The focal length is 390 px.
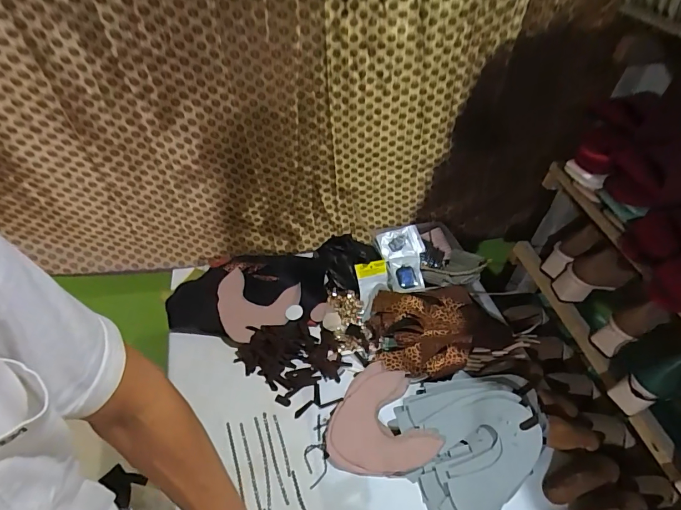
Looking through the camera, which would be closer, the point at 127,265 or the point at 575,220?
the point at 575,220

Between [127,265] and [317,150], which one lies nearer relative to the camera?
[317,150]

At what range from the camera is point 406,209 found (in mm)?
1034

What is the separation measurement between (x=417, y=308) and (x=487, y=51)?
20.10 inches

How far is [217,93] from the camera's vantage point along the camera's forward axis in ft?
2.42

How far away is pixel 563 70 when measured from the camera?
0.81 metres

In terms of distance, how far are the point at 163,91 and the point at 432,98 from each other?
0.52 meters

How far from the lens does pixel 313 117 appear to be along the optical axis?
2.626 ft

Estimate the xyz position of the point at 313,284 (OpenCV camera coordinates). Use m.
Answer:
(-0.057, 0.064, 0.840)

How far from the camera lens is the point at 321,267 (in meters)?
0.86

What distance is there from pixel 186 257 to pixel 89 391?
2.429ft

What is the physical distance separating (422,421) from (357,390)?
12.5 cm

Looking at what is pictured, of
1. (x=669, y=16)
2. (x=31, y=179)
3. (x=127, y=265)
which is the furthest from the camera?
(x=127, y=265)

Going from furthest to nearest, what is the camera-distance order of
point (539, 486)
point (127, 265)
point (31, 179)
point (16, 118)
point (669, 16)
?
point (127, 265) > point (31, 179) > point (16, 118) > point (539, 486) > point (669, 16)

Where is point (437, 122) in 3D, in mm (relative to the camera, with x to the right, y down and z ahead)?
(212, -290, 856)

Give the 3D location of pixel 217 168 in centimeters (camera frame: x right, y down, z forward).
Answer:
(-26.5, -18.6, 85.2)

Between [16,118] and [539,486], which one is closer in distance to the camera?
[539,486]

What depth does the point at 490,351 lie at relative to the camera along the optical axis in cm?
76.3

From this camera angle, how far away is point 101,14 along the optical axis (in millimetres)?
609

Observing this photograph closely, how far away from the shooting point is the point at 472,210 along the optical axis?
1096 millimetres

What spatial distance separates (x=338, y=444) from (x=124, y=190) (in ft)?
2.21

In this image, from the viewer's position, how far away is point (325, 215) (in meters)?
1.00

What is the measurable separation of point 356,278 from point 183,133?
1.479ft
